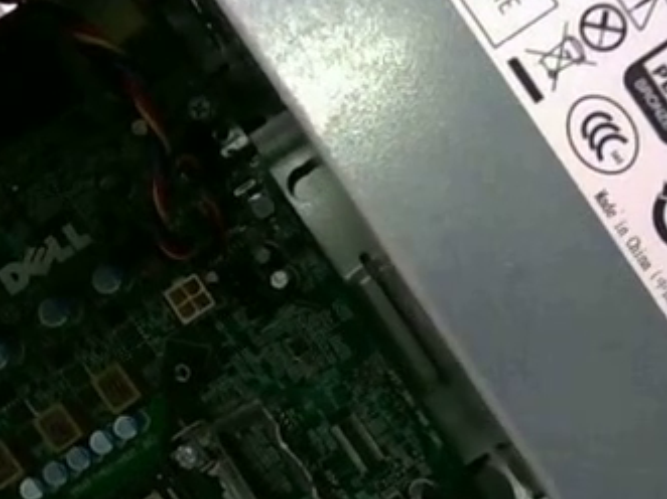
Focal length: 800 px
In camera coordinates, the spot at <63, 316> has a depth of 0.215 metres.
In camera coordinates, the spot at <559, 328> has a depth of 0.073 metres.
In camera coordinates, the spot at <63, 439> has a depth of 0.213 metres.
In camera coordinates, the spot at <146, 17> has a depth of 0.200 metres.
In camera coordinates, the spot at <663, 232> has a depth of 0.073 metres.
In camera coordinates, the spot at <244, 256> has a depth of 0.219 metres.
